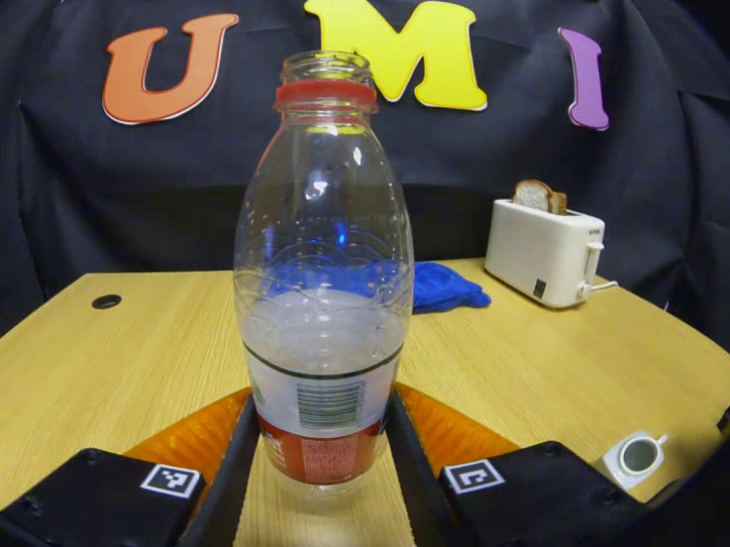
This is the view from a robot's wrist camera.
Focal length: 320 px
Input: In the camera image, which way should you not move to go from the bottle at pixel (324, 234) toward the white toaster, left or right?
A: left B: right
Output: A
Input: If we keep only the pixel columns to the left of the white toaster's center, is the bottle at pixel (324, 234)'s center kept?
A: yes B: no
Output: A
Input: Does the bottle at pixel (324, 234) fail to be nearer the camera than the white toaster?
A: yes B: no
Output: B
